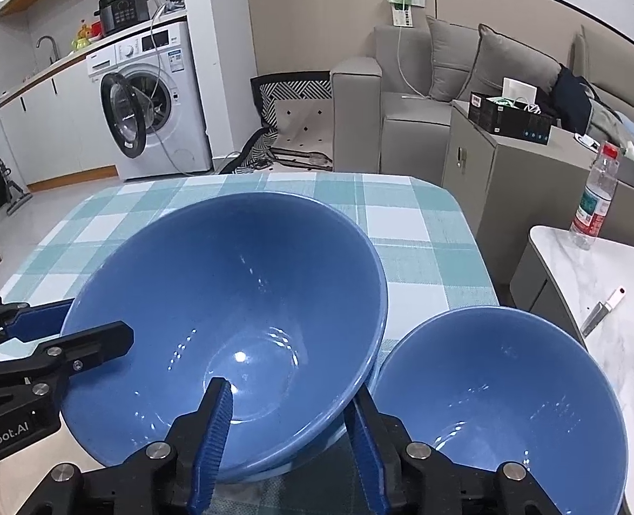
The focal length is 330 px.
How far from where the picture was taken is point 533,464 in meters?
0.153

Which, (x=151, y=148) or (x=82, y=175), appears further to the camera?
(x=82, y=175)

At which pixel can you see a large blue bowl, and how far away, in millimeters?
(238, 311), 210 millimeters

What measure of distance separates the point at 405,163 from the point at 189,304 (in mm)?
1215

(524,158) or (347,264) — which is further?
(524,158)

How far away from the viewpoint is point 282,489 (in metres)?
0.178

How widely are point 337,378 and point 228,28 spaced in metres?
1.740

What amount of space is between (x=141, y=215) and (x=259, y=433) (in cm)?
43.7

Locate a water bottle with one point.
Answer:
(589,203)

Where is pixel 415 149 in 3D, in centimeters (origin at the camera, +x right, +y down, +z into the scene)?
(38.2, -42.5, 120.5)

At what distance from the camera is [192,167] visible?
63.69 inches

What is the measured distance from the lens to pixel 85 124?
155.8 centimetres

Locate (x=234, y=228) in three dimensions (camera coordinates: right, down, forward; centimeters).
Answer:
(-5.2, -1.9, 20.6)

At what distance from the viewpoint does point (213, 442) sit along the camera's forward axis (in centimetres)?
8.1

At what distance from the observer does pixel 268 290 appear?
0.208 m

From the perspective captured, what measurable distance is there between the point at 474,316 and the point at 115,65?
1829 mm

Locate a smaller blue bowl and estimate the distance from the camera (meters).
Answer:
(487, 408), 0.189 meters

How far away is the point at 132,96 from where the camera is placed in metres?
1.166

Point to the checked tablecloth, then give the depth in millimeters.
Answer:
(423, 257), 363 millimeters

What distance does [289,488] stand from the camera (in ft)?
0.585

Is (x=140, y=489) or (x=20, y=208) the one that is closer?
(x=140, y=489)
